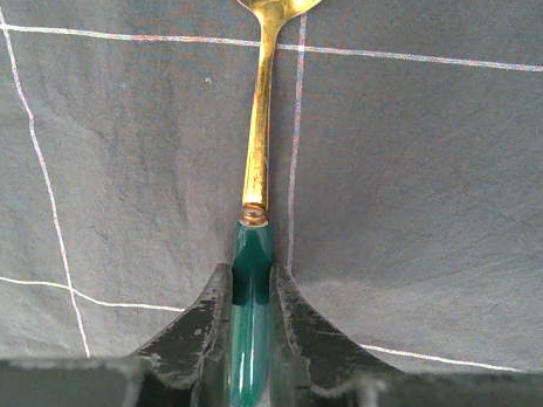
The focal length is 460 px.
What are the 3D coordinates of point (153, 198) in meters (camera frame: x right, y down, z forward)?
(-0.038, -0.002, 0.146)

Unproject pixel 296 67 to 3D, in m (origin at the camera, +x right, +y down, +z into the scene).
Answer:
(0.006, -0.035, 0.118)

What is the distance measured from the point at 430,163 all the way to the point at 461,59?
27mm

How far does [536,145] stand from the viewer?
0.12 metres

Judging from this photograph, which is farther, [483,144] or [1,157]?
[1,157]

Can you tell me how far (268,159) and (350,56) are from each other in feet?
0.12

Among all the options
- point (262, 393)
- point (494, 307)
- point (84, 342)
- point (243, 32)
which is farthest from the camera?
point (84, 342)

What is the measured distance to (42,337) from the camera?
0.629 feet

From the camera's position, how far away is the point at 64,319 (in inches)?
7.20

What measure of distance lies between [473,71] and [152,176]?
0.09 meters

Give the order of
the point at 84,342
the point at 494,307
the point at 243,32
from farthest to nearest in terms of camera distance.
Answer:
the point at 84,342
the point at 494,307
the point at 243,32

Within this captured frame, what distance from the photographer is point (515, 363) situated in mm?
146

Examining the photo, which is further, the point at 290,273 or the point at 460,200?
the point at 290,273

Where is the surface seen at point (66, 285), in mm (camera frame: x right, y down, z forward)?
(-80, 32, 173)

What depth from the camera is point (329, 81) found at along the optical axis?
11.8 centimetres

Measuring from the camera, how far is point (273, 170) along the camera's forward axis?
0.13 metres

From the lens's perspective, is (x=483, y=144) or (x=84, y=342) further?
(x=84, y=342)

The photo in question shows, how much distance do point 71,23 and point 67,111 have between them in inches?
1.02

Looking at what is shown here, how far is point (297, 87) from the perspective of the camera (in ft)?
0.39

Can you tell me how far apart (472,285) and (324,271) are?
44mm

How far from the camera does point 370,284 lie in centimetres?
14.3

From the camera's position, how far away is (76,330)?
7.26 inches

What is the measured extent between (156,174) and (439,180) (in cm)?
8.3
